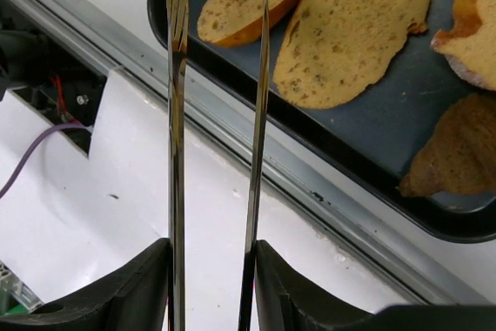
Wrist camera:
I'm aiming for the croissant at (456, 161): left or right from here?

right

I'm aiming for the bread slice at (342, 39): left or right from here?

right

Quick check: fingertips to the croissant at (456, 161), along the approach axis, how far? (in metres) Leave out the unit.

0.079

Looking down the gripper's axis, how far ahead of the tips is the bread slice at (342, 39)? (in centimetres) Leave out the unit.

15.3

